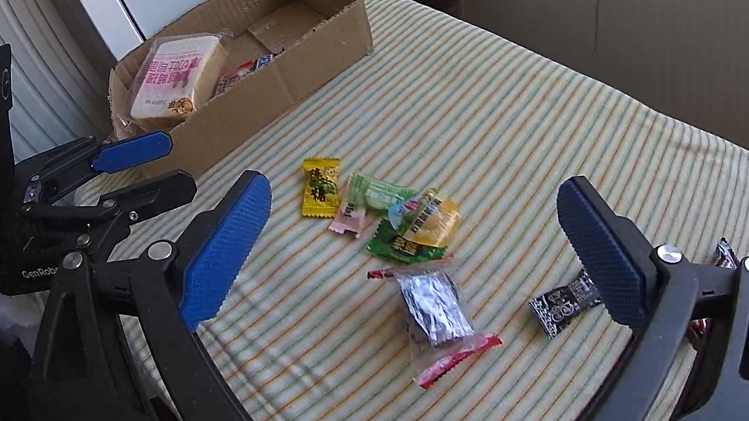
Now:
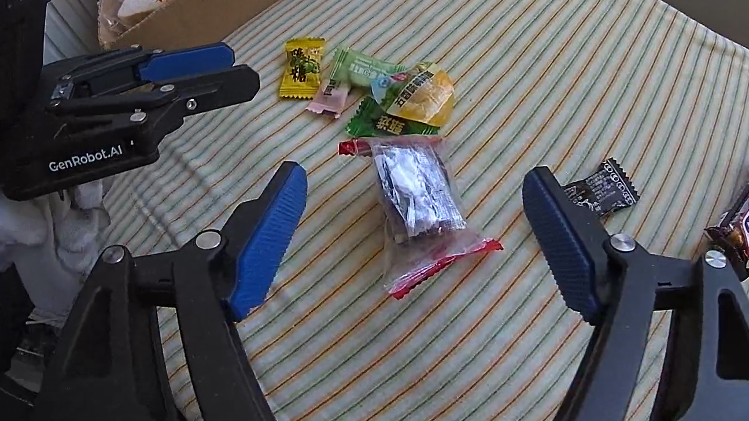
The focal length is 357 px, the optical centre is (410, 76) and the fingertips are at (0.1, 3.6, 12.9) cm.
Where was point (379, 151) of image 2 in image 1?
[403, 282]
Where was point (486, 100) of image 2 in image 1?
[486, 219]
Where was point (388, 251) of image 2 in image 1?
[411, 350]
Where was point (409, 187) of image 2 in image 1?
[429, 309]
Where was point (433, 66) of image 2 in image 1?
[440, 193]
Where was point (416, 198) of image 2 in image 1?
[435, 316]
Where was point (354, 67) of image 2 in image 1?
[370, 192]
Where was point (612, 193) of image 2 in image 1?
[590, 294]
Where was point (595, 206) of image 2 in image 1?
[575, 306]
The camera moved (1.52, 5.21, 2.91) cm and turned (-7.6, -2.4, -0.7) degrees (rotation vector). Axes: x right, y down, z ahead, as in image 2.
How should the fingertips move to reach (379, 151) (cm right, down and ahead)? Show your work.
Same point in image 1: (403, 282)
Lens distortion: too large to triangulate
Estimated depth ≈ 14.2 cm
Right of the camera = (x − centre x) × depth / focal length = (379 − 410) × 14.2 / 357 = -1.2 cm
Down from the camera = (y − centre y) × depth / focal length = (151 − 76) × 14.2 / 357 = 3.0 cm
From the fingertips = (right, down, depth) − fingertips = (-1.2, 3.0, 14.2) − (0.1, 3.6, 12.9) = (-1.3, -0.6, 1.3) cm
Between the fingers? maybe
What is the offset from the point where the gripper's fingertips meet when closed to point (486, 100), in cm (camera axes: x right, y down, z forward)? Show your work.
Same point in image 1: (486, 219)
Lens distortion: too large to triangulate
Estimated depth ≈ 19.5 cm
Right of the camera = (x − centre x) × depth / focal length = (486 − 410) × 19.5 / 357 = 4.2 cm
Down from the camera = (y − centre y) × depth / focal length = (100 − 76) × 19.5 / 357 = 1.3 cm
From the fingertips = (right, down, depth) − fingertips = (4.2, 1.3, 19.5) − (0.1, 3.6, 12.9) = (4.1, -2.3, 6.6) cm
Between the fingers? no
